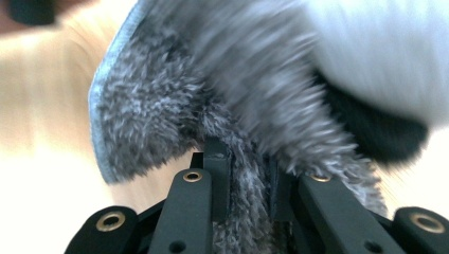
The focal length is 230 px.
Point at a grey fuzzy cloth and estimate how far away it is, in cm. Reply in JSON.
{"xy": [204, 75], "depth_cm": 8.7}
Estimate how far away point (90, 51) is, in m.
0.23
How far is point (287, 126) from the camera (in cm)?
7.7
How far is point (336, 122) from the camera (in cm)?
7.9
